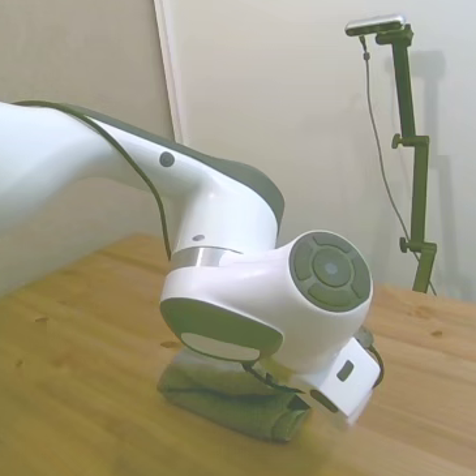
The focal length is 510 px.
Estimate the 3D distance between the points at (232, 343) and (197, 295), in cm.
4.9
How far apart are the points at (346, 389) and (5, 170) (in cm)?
36.9
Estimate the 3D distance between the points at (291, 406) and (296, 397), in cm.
4.2
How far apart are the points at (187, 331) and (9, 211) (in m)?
0.172
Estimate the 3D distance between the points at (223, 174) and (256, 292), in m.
0.125
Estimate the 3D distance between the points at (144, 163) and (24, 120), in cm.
11.4
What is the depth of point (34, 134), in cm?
37.5
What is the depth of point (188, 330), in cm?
42.1
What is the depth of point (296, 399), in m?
0.611
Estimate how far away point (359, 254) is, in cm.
41.5
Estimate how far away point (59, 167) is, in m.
0.385
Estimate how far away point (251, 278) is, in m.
0.410
